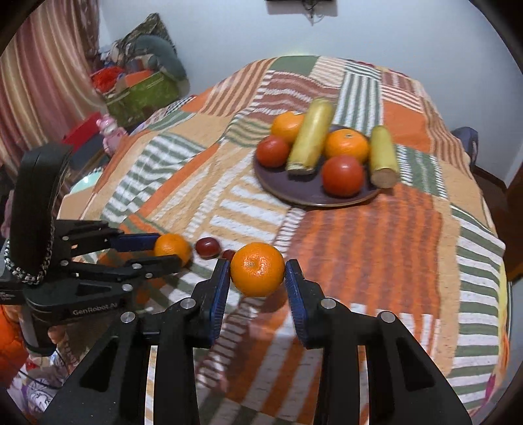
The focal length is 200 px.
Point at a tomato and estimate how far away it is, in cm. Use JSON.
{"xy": [273, 151], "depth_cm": 25.0}
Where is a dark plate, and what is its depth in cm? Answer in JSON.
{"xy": [295, 189], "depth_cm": 24.0}
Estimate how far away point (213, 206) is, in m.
0.236
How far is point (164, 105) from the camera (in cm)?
127.2
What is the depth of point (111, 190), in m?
0.302
